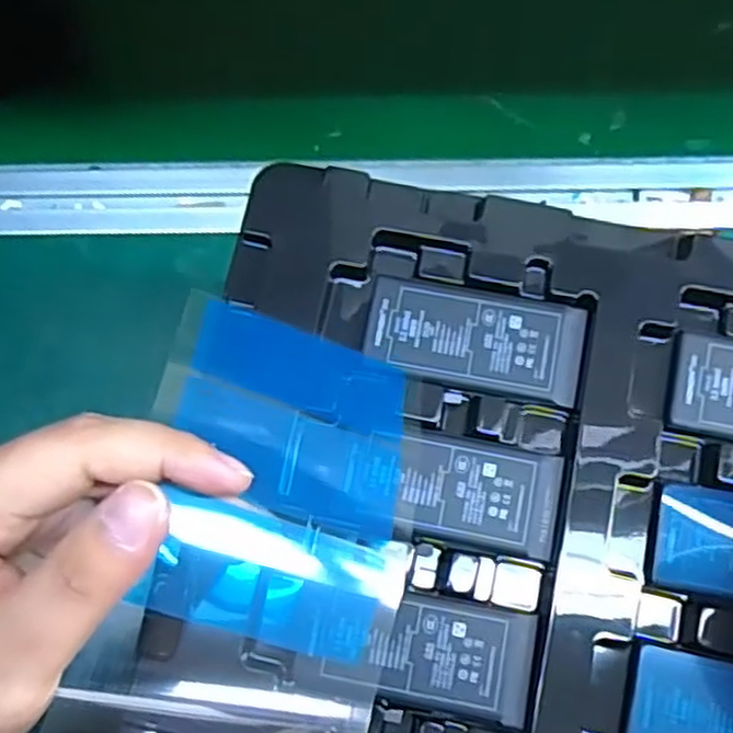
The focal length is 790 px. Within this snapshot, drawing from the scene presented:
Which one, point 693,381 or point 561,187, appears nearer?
point 693,381

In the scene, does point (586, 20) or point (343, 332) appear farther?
point (586, 20)

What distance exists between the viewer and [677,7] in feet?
1.66

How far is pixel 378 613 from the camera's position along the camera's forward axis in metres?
0.26

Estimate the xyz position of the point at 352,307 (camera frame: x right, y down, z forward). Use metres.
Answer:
(-0.006, -0.021, 0.292)

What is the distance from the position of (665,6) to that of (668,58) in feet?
0.10

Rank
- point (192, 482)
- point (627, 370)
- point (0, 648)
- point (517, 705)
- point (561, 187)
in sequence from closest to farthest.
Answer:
1. point (0, 648)
2. point (192, 482)
3. point (517, 705)
4. point (627, 370)
5. point (561, 187)

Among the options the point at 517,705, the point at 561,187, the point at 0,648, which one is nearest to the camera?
the point at 0,648

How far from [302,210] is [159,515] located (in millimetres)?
149

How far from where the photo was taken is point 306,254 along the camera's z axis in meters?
0.29

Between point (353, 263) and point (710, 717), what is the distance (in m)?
0.20

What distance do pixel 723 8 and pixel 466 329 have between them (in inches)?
13.39

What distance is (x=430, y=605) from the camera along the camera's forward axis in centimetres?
26.4

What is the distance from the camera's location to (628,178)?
481 millimetres

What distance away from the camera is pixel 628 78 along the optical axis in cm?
51.8

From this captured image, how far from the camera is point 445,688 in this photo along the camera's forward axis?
0.840ft

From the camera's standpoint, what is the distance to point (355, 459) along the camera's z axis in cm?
27.7

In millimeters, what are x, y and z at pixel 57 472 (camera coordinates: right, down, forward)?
(-78, 27, 193)

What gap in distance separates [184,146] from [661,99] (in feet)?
1.32

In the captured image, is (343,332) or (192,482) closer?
(192,482)

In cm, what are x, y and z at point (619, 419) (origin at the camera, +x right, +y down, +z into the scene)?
(8.7, 1.9, 28.1)

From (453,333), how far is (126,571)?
0.502 feet

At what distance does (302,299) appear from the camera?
0.29 meters
